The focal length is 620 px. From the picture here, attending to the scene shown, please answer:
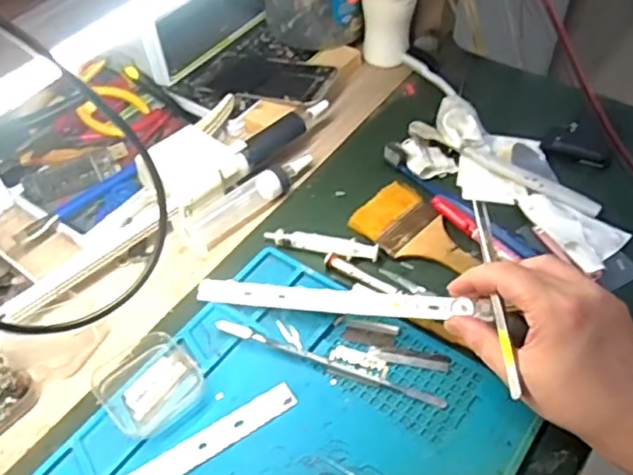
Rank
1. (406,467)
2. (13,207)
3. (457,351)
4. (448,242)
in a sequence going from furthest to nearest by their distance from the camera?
(13,207) → (448,242) → (457,351) → (406,467)

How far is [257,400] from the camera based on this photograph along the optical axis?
1.353ft

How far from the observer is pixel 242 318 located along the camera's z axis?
0.46 metres

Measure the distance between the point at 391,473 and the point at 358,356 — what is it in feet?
0.28

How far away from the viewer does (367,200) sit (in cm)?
53.0

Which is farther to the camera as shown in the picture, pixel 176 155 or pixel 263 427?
pixel 176 155

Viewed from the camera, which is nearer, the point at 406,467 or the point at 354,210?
the point at 406,467

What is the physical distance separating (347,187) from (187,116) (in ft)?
0.59

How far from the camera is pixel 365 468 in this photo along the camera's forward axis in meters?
0.38

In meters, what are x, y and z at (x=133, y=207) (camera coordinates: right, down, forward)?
(-0.158, -0.025, 0.538)

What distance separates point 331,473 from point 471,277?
153mm

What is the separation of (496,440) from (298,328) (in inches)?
6.21

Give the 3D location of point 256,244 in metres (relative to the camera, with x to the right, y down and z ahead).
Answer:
(-0.050, 0.007, 0.510)

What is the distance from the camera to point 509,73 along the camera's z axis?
66.2 cm

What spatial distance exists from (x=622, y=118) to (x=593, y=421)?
37.0cm

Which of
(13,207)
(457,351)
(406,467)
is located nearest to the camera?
(406,467)

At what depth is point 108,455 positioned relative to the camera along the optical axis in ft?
1.28

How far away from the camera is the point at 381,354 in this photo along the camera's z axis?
435 millimetres

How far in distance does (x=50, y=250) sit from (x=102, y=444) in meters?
0.19

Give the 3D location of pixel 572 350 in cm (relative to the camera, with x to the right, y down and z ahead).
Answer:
(14.5, 6.4, 34.1)

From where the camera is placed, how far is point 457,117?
56.5 cm

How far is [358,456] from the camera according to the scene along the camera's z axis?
386mm
